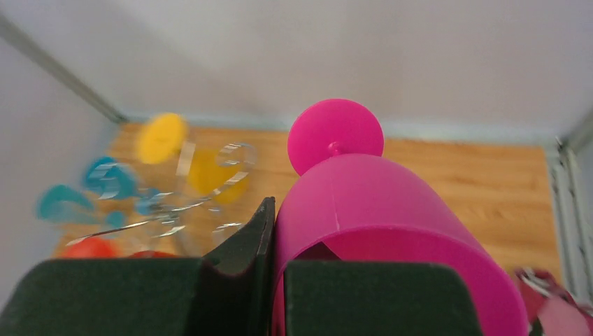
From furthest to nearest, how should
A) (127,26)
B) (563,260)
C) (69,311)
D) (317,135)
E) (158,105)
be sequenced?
(158,105)
(127,26)
(563,260)
(317,135)
(69,311)

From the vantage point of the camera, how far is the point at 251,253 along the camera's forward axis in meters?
0.081

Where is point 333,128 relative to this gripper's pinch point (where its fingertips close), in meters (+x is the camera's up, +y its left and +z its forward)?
(0.047, -0.035, 0.069)

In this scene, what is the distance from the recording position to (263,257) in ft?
0.252

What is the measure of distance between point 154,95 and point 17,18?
0.311 metres

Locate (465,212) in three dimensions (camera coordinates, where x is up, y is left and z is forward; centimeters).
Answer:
(-8.8, -32.8, 57.0)

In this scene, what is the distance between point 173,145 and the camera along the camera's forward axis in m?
0.376

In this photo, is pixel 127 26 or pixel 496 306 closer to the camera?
pixel 496 306

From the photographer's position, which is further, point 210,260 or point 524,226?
point 524,226

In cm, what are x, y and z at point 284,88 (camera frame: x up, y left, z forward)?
(17.3, 2.1, 67.1)

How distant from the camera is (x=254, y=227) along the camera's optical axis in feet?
0.332

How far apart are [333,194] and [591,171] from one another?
2.261 ft

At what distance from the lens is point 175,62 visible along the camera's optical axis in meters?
0.676

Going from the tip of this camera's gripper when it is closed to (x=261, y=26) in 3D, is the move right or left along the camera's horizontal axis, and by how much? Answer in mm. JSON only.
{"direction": "left", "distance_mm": 52}

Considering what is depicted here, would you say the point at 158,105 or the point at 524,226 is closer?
the point at 524,226

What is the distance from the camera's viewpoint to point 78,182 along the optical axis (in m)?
0.881

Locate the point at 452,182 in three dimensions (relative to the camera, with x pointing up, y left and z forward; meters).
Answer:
(-0.032, -0.320, 0.602)

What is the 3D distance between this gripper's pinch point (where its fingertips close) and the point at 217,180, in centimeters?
35.4

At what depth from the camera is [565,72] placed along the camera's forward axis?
47.8 cm

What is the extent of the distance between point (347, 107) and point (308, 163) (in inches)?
1.94

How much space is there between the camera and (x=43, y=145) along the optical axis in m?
0.784

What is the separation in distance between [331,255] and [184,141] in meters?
0.345

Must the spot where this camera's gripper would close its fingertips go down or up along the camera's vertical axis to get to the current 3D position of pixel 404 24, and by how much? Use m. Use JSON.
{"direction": "up", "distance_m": 0.240}

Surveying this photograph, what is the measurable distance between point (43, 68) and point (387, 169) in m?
0.975

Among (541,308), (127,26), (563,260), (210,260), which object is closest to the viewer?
(210,260)

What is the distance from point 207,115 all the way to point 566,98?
798 millimetres

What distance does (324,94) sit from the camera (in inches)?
25.98
